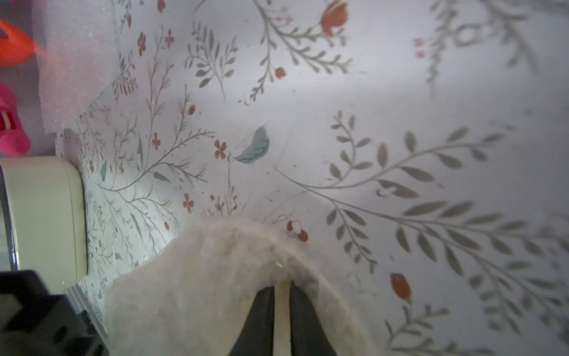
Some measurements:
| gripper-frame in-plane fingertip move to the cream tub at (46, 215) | 33.6 cm left, 8.7 cm down |
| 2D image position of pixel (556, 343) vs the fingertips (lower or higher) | lower |
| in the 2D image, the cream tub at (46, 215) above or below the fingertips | above |
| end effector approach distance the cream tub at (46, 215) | 16.2 cm |
